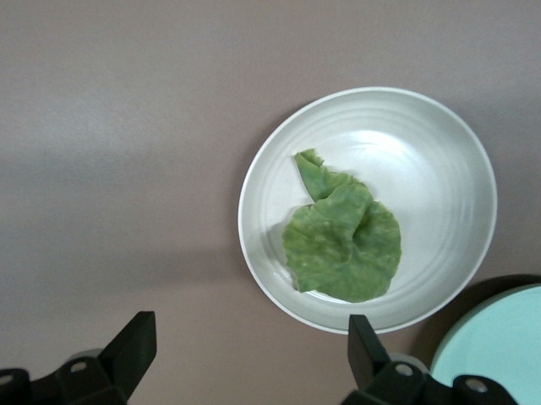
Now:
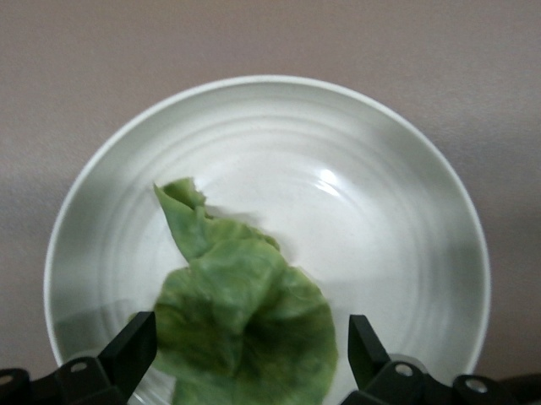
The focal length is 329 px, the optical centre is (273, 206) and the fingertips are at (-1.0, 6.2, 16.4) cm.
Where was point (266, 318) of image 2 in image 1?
[361, 231]
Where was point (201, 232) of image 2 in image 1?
[323, 181]
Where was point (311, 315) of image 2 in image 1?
[388, 228]
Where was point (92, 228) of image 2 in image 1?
[257, 179]
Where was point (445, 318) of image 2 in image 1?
[467, 235]
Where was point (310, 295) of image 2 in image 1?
[387, 218]
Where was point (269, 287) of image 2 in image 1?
[364, 213]
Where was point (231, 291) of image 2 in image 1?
[344, 216]
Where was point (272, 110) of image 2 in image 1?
[372, 105]
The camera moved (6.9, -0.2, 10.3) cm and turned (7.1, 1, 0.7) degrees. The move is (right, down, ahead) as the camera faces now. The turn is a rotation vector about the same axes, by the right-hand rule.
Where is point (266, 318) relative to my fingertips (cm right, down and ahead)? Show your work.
Same point in image 1: (361, 231)
Lens distortion: small
With the camera's turn undone = (361, 231) rotated by (-7.1, -1, -0.7) degrees = (357, 271)
Parallax in x = 357 - 266 = 91 px
Pixels from centre = 357 - 273 = 84 px
Depth = (focal length * move right - pixels from centre * move ahead) / parallax = (329 * 6.9 - 84 * 10.3) / 91 = (2270.1 - 865.2) / 91 = 1404.9 / 91 = 15.4 cm
Right of the camera = (x - centre x) * depth / focal length = (266 - 273) * 15.4 / 329 = -0.3 cm
Down from the camera = (y - centre y) * depth / focal length = (318 - 206) * 15.4 / 329 = 5.2 cm
From the fingertips = (right, down, depth) - fingertips = (-0.3, 5.2, 15.4) - (-1.0, 6.2, 16.4) = (0.7, -1.0, -1.0) cm
Between the fingers? maybe
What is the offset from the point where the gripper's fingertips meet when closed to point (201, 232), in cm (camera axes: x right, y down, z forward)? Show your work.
Same point in image 1: (323, 181)
Lens distortion: small
With the camera's turn undone = (323, 181) rotated by (-7.1, -1, -0.7) degrees = (317, 221)
Parallax in x = 317 - 201 = 116 px
Pixels from centre = 317 - 273 = 44 px
Depth = (focal length * move right - pixels from centre * move ahead) / parallax = (329 * 6.9 - 44 * 10.3) / 116 = (2270.1 - 453.2) / 116 = 1816.9 / 116 = 15.7 cm
Right of the camera = (x - centre x) * depth / focal length = (201 - 273) * 15.7 / 329 = -3.4 cm
Down from the camera = (y - centre y) * depth / focal length = (232 - 206) * 15.7 / 329 = 1.2 cm
From the fingertips = (right, down, depth) - fingertips = (-3.4, 1.2, 15.7) - (-1.0, 6.2, 16.4) = (-2.4, -5.0, -0.7) cm
Between the fingers? no
